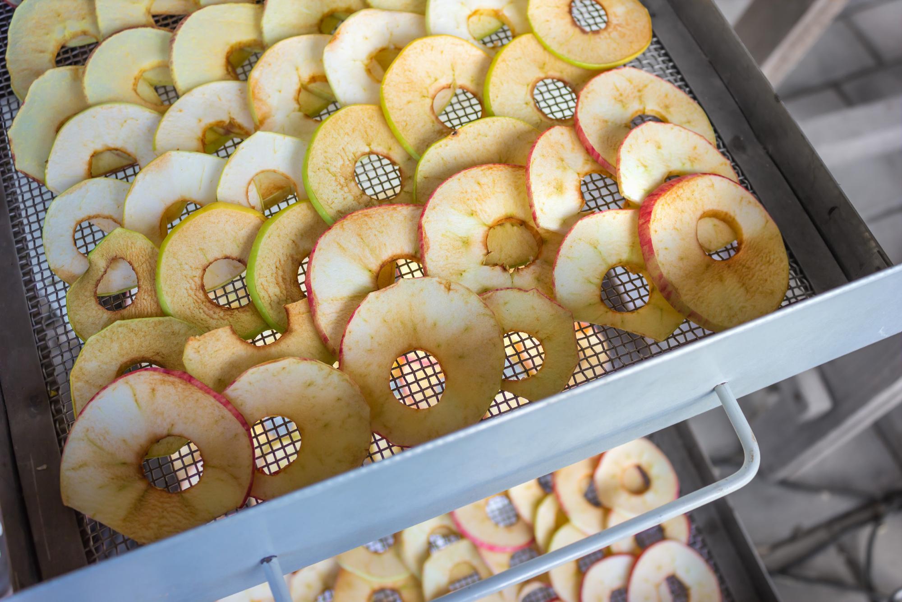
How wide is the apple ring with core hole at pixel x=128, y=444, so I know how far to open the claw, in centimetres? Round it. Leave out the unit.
7
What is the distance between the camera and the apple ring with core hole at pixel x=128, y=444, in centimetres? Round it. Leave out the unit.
33
